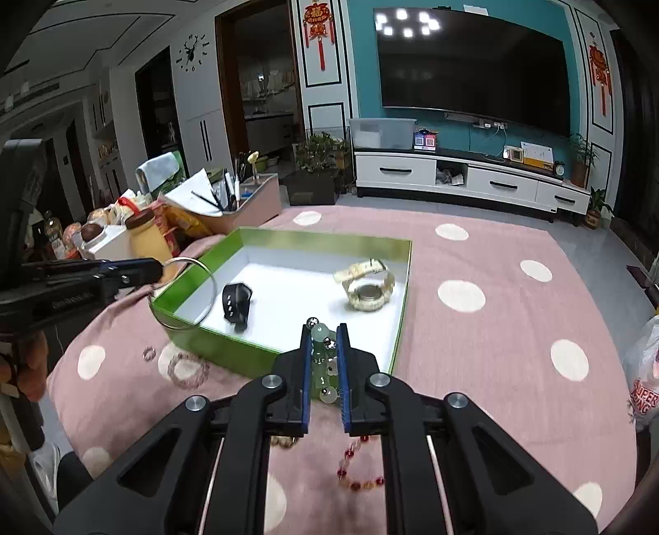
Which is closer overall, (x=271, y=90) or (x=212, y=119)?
(x=212, y=119)

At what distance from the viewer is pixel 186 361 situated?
10.53 inches

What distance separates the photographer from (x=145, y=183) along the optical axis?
1.669 feet

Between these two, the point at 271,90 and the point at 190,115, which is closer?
the point at 190,115

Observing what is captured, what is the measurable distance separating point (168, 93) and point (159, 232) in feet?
14.395

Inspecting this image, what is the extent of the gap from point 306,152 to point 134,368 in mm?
1987

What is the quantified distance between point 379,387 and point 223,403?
5.0cm

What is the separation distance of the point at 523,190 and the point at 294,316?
6.382 ft

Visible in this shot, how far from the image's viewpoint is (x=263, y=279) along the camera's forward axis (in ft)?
1.298

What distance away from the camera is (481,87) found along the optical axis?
1281 mm

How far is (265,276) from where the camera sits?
1.318ft

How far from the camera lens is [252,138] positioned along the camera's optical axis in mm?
2850

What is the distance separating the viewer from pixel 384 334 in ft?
0.922

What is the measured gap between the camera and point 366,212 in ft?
1.805

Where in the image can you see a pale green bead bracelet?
(320, 354)

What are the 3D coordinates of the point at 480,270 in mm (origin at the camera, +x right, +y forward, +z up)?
(254, 362, -6)

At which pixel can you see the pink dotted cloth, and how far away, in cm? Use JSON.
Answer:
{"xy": [494, 350], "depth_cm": 23.7}

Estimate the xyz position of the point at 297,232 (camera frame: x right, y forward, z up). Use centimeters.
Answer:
(-4.1, 36.7, 5.1)

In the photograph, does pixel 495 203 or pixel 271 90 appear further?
pixel 271 90
